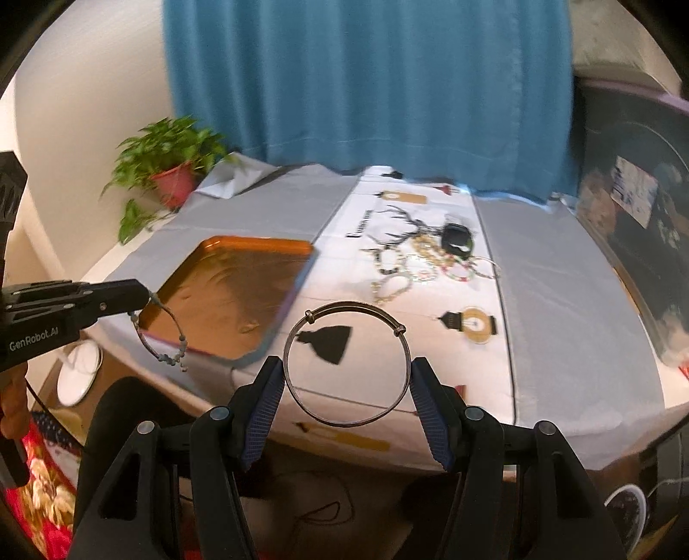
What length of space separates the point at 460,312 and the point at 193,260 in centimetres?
47.2

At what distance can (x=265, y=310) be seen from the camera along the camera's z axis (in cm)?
35.3

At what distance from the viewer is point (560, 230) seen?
483 mm

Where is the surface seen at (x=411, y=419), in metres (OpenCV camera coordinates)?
(0.065, 0.125, 0.231)

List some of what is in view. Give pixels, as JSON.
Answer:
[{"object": "thin round silver metal bangle", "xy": [346, 364]}]

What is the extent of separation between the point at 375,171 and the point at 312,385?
2.268 ft

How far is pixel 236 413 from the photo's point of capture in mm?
73

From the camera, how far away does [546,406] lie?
0.211 metres

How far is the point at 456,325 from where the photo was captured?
0.313 m

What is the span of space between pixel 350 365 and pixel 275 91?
0.750 metres

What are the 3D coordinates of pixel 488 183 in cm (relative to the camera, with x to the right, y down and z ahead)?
(37.4, -28.2, 58.1)

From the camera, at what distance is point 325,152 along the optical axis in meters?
0.727

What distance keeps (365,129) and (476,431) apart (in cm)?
77.5

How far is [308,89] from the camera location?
1.998 ft

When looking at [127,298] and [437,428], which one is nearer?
[437,428]

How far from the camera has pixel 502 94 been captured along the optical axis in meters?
0.410

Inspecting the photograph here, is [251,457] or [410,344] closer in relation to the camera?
[251,457]

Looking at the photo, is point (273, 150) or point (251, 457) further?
point (273, 150)
